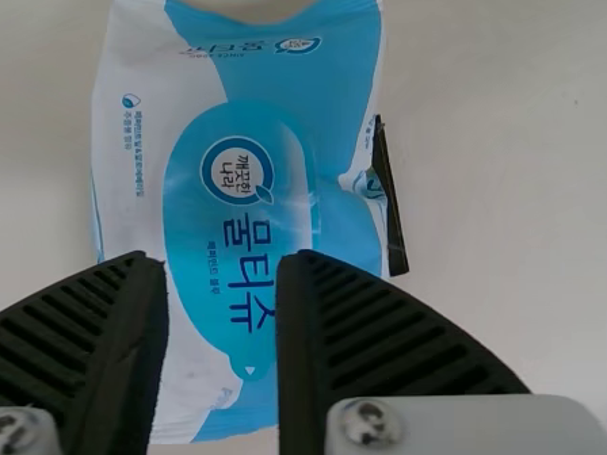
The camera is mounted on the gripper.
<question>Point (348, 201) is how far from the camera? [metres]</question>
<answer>roughly 0.142 m</answer>
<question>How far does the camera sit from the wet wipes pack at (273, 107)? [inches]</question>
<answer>roughly 5.2 in</answer>
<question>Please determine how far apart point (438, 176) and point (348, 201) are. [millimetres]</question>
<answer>roughly 63 mm</answer>
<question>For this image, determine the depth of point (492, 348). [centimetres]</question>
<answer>roughly 20.6 cm</answer>
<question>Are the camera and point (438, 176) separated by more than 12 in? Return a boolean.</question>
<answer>false</answer>
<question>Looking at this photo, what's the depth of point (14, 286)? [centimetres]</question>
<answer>roughly 18.8 cm</answer>
